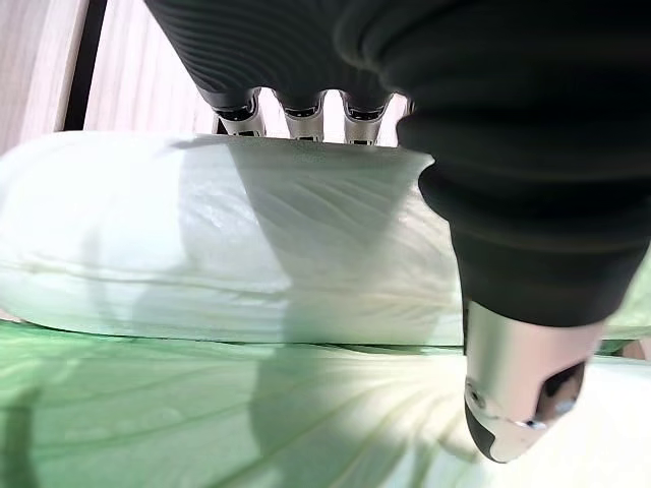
> How far back from the lens is pixel 58,97?
16.6 cm
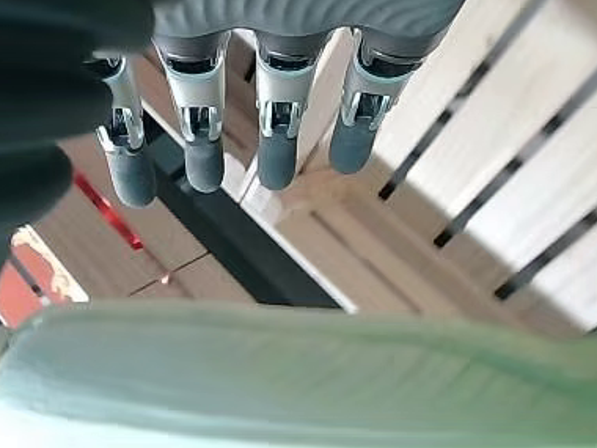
> How far back from the lens is pixel 407,437?
9.5 cm
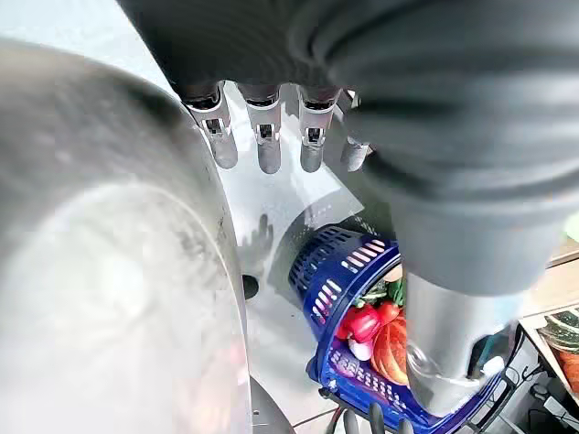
> How far back from the lens is pixel 373,374?
49.1 cm
